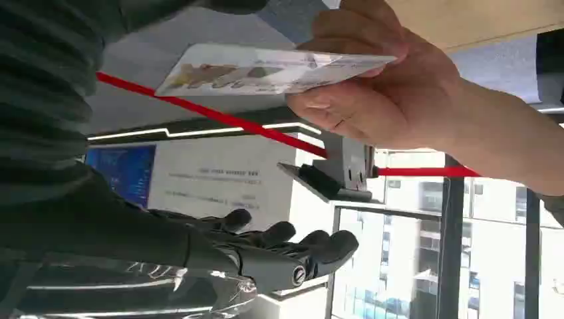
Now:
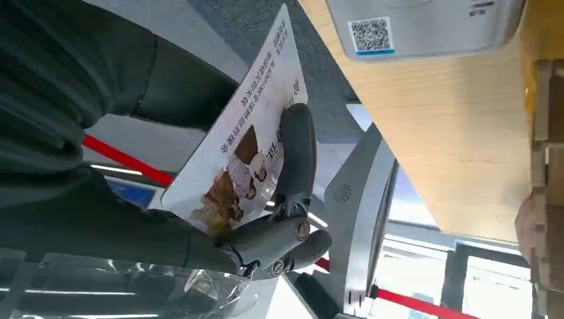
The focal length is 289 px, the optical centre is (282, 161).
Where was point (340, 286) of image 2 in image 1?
[339, 167]
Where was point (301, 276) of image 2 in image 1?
[302, 168]
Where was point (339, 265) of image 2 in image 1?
[334, 152]
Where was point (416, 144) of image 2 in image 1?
out of view
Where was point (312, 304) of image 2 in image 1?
[315, 187]
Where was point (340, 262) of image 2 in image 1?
[335, 150]
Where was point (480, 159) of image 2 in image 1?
out of view
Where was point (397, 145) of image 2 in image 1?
out of view
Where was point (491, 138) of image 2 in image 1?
out of view
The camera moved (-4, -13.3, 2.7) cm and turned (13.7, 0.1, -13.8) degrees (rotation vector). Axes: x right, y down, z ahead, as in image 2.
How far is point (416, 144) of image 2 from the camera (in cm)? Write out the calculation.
In image 1: out of view, so can't triangulate
Estimated depth ≈ 30.0 cm
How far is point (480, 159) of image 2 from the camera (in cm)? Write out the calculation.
In image 1: out of view, so can't triangulate
Estimated depth ≈ 28.6 cm
